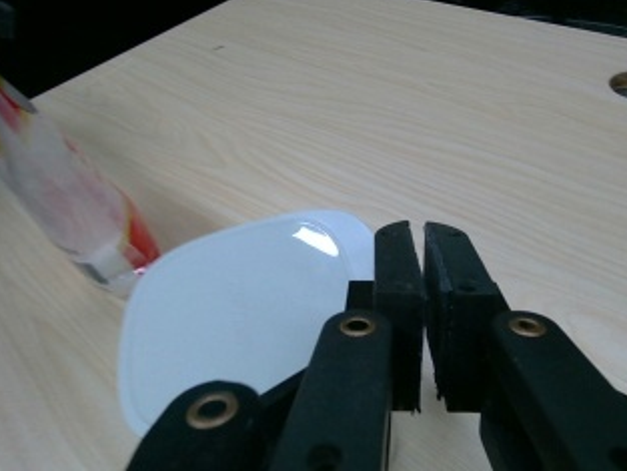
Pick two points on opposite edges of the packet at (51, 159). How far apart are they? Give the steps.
Real size ≈ 3.5 cm
Edge pixels: (16, 195), (70, 141)
Size in the image = sqrt((70 - 16)^2 + (195 - 141)^2) = 76 px
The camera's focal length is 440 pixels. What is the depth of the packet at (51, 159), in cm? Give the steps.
Depth = focal length * real size / size in the image = 440 * 3.5 / 76 = 20.3 cm
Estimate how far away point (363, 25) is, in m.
0.52
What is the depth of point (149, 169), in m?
0.38
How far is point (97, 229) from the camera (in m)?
0.23
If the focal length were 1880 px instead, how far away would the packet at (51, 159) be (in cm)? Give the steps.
Depth = focal length * real size / size in the image = 1880 * 3.5 / 76 = 86.6 cm
